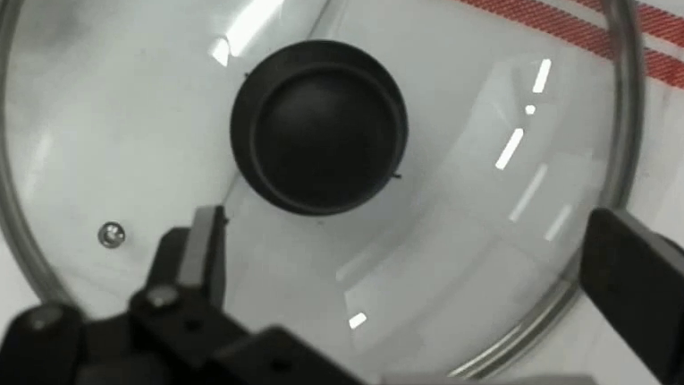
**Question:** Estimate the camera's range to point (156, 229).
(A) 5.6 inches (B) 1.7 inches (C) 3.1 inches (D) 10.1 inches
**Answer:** (D)

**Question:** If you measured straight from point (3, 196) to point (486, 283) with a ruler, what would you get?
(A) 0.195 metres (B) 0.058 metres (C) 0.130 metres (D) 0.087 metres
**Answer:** (A)

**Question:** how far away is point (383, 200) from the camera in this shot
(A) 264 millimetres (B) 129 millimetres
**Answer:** (A)

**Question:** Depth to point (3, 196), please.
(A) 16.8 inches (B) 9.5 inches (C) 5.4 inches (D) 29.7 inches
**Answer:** (B)

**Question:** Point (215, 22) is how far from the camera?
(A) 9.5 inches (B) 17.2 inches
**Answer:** (A)

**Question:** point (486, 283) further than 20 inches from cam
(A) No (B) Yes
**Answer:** (A)

